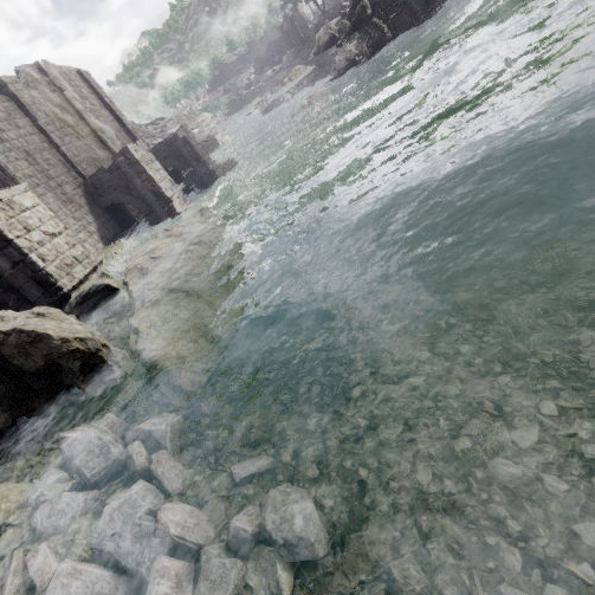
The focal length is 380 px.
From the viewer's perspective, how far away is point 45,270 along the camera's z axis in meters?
10.0

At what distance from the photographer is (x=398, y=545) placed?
2.93 meters

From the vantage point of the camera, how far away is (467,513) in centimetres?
291

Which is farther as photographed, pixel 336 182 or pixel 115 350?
pixel 336 182

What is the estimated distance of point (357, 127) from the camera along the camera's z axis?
15535mm

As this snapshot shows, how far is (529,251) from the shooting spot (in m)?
4.93

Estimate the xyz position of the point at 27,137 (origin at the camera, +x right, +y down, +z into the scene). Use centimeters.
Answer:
(-1245, -737, 1658)

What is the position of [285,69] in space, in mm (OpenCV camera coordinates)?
(-1969, -35005, 57292)

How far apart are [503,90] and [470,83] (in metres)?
2.01

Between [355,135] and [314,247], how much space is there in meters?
8.72

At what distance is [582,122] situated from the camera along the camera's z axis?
6856 mm

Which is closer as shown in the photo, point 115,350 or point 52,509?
point 52,509

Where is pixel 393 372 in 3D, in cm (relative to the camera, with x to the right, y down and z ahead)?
(106, 83, 435)

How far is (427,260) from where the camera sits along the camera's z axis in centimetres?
581

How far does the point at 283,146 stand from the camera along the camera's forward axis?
21.2 metres

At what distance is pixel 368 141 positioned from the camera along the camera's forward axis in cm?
1307

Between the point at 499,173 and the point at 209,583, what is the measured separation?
733 centimetres

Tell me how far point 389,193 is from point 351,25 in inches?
1260

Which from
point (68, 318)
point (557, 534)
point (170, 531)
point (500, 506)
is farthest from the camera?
point (68, 318)

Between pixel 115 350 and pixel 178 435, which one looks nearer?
pixel 178 435

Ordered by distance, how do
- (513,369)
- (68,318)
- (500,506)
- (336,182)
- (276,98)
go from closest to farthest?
(500,506) < (513,369) < (68,318) < (336,182) < (276,98)

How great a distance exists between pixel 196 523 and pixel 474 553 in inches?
90.5

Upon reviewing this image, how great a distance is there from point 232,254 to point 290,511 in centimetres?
583
